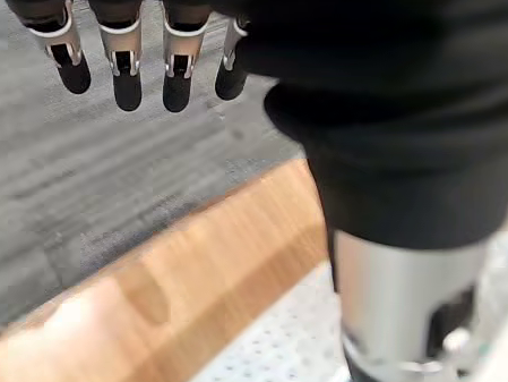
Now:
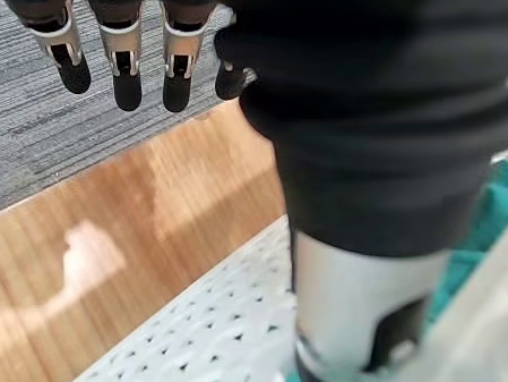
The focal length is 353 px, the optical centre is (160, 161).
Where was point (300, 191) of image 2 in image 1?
on the gripper
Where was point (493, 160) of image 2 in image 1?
moved
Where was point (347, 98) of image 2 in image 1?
on the gripper
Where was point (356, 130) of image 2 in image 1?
on the gripper
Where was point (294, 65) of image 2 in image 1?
on the gripper
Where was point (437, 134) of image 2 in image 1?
on the gripper
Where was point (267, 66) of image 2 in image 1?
on the gripper
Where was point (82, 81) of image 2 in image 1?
on the gripper
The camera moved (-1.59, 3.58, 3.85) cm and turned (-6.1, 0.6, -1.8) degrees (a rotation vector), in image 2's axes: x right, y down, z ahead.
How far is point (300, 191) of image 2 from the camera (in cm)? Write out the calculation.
In image 1: it moves with the camera, so can't triangulate
Depth by eye ≈ 6.6 cm
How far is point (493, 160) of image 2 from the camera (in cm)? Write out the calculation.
In image 1: it moved, so can't triangulate
Depth by eye ≈ 6.0 cm
